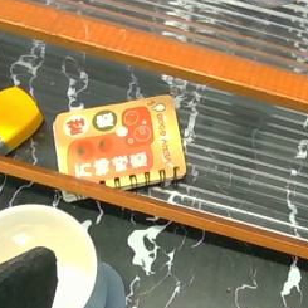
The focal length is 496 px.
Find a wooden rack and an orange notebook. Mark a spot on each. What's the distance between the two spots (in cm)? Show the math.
Wooden rack: pixel (203, 59), depth ~ 28.8 cm
Orange notebook: pixel (120, 140), depth ~ 42.5 cm
Offset in the image plane ~ 8.4 cm
Depth offset = 42.5 - 28.8 = 13.7 cm
Straight-line distance = sqrt(offset in the image plane**2 + depth offset**2) = sqrt(8.4**2 + 13.7**2) = 16.1 cm
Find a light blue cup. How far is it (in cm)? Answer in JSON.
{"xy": [78, 289], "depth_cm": 29.2}
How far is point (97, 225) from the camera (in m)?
0.41
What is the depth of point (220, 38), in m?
0.31
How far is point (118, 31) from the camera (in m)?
0.29
